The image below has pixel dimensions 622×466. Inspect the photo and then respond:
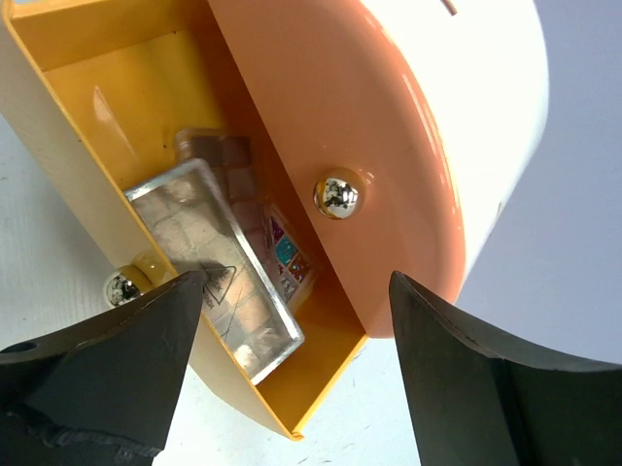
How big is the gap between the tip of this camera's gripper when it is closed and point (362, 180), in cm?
5.3

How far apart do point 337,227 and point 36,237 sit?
0.216 metres

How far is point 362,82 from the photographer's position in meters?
0.139

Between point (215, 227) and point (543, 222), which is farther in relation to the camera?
point (543, 222)

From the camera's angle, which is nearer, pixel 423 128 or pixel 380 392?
pixel 423 128

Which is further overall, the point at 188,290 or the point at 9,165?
the point at 9,165

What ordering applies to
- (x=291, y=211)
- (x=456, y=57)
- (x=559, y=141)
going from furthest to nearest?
1. (x=559, y=141)
2. (x=291, y=211)
3. (x=456, y=57)

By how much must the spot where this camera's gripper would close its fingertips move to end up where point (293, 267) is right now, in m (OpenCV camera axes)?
(-0.007, 0.005, 0.136)

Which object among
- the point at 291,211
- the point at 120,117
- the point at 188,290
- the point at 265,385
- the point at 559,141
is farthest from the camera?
the point at 559,141

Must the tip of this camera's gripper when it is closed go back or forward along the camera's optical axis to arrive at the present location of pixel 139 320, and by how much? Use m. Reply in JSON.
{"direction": "back", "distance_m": 0.054}

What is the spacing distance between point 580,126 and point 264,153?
0.442 meters

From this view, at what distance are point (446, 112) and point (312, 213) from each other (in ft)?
0.265

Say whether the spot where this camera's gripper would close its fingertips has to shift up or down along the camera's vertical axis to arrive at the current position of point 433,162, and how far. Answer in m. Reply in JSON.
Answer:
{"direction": "up", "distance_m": 0.045}

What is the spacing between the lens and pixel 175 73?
225mm

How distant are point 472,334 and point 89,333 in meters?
0.086

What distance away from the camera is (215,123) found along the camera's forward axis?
0.796 feet

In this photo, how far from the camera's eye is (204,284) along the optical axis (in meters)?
0.208

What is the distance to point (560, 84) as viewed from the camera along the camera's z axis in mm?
491

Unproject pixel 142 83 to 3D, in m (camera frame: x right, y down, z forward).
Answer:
(-0.095, -0.088, 0.213)

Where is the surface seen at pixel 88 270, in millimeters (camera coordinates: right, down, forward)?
(-168, 24, 285)

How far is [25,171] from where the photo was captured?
257 mm

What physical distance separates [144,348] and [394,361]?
0.510 m

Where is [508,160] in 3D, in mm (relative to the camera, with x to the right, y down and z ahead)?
(101, -40, 194)

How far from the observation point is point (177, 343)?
0.402 ft

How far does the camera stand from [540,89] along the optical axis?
22.8 cm

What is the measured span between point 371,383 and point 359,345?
0.319 m

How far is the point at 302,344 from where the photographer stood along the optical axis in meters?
0.255
